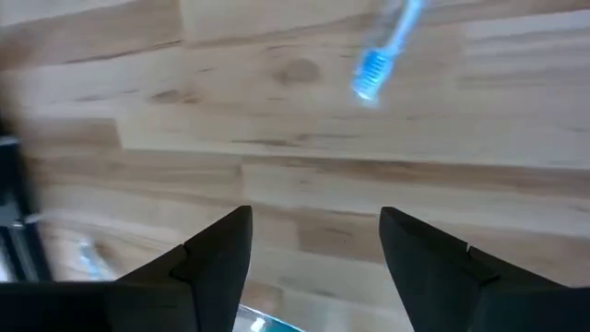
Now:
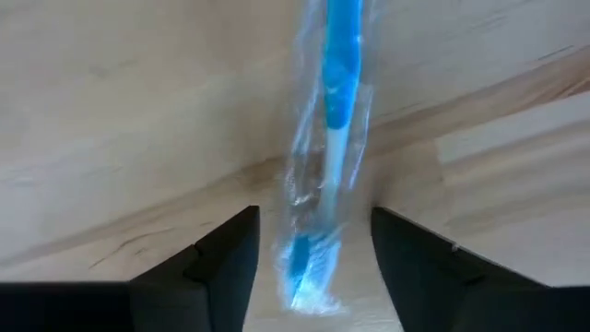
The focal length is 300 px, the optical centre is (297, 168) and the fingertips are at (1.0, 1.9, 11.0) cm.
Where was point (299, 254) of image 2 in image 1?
[364, 67]
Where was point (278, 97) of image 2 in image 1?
out of view
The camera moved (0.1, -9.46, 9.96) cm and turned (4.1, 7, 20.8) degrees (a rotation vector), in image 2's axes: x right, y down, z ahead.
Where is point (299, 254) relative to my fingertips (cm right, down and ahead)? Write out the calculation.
Same point in image 1: (364, 67)
Lens distortion: small
Without the rotation = (364, 67) rotated by (-4.1, -7, -20.8) degrees = (291, 81)
Shift in y = 81 - 254 = -173 px
Pixels from centre = 81 - 168 = -87 px
Depth = (focal length * move down - pixels from centre * move ahead) / shift = (300 * (-9.46) - (-87) * 9.96) / (-173) = (-2838 - (-866.52)) / (-173) = -1971.48 / (-173) = 11.4 cm
Right of the camera = (x - centre x) * depth / focal length = (299 - 297) * 11.4 / 300 = 0.1 cm
Down from the camera = (y - centre y) * depth / focal length = (254 - 168) * 11.4 / 300 = 3.3 cm
Offset = (right, down, depth) - fingertips = (0.1, 3.3, 11.4) - (1.0, 1.9, 11.0) = (-0.9, 1.4, 0.4) cm
Between the fingers? maybe
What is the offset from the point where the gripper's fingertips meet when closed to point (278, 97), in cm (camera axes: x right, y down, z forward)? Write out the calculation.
Same point in image 1: out of view, so can't triangulate
Depth by eye ~ 10.5 cm
Right of the camera = (x - centre x) * depth / focal length = (278 - 297) * 10.5 / 300 = -0.7 cm
Down from the camera = (y - centre y) * depth / focal length = (97 - 168) * 10.5 / 300 = -2.5 cm
Offset = (right, down, depth) - fingertips = (-0.7, -2.5, 10.5) - (1.0, 1.9, 11.0) = (-1.7, -4.4, -0.5) cm
Between the fingers? no
